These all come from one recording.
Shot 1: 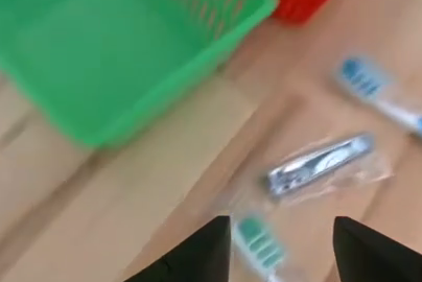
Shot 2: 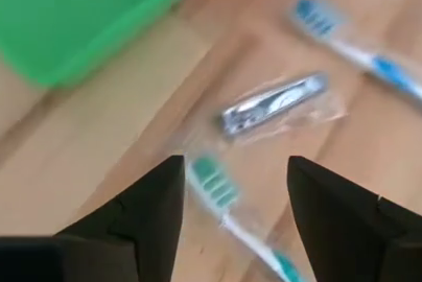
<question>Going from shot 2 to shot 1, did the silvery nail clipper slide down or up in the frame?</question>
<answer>Down</answer>
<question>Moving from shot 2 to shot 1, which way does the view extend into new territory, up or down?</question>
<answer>Up</answer>
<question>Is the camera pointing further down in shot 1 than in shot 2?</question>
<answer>No</answer>
